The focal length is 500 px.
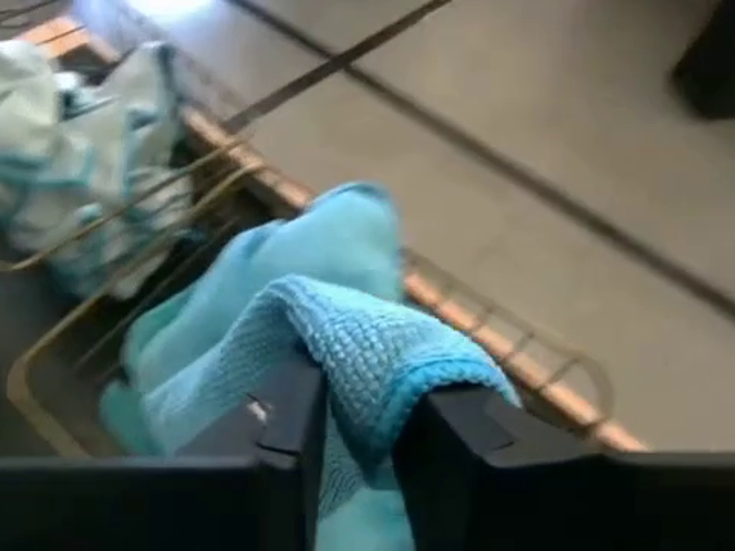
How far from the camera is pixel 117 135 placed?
0.385 meters

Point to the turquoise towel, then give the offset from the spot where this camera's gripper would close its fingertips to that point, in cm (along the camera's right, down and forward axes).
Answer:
(349,345), offset (-0.3, -0.6, -1.9)

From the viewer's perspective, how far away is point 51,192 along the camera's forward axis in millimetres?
360

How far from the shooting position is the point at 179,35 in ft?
6.522

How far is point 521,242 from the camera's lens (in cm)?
162.5

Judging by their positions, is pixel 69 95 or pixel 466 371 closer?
pixel 466 371

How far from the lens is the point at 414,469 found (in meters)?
0.084

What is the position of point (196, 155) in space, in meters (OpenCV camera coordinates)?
(-0.182, -0.128, 0.513)

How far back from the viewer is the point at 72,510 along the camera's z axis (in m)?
0.033

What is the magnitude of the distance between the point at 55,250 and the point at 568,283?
4.818ft

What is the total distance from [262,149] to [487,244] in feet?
2.679

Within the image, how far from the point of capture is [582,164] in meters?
1.849

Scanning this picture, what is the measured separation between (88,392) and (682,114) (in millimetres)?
2310

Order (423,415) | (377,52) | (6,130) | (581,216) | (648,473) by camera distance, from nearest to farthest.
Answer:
(648,473)
(423,415)
(6,130)
(581,216)
(377,52)

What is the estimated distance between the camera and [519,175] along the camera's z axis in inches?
70.35

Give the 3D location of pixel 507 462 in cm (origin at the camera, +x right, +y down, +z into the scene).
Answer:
(1.6, 2.1, 5.8)

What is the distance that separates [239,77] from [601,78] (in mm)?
1461

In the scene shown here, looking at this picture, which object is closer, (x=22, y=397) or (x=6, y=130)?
(x=6, y=130)
